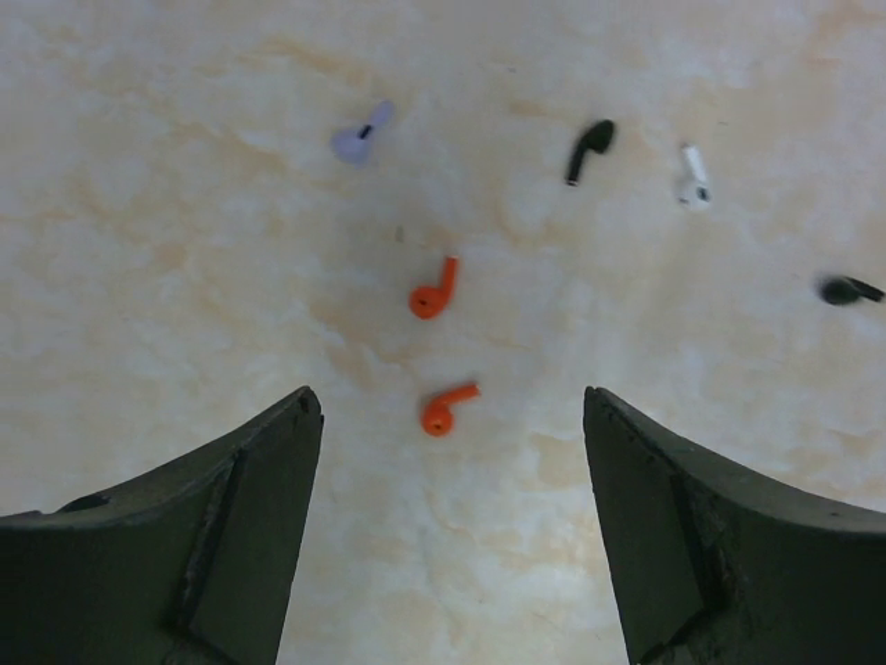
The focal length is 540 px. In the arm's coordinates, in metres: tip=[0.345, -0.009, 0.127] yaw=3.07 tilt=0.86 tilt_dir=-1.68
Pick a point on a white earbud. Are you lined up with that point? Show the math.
White earbud: at (694, 194)
Spot straight below the gripper: (449, 371)
Gap right in the picture ≈ 0.116 m
Gap up in the picture ≈ 0.083 m
Picture right, in the arm's axes = (cos(yaw), sin(yaw)) = (cos(3.07), sin(3.07)) = (-0.997, 0.072)
Picture up, in the arm's axes = (-sin(yaw), cos(yaw)) = (-0.072, -0.997)
Move = gap right × picture right + gap up × picture up = 0.116 × (-0.997, 0.072) + 0.083 × (-0.072, -0.997) = (-0.122, -0.074) m
Target = tip + move = (0.345, -0.009) + (-0.122, -0.074) = (0.223, -0.083) m
Distance to move = √((-0.122)² + (-0.074)²) = 0.143 m
Lined up (within 0.02 m)? 0.143 ≥ 0.02, so no
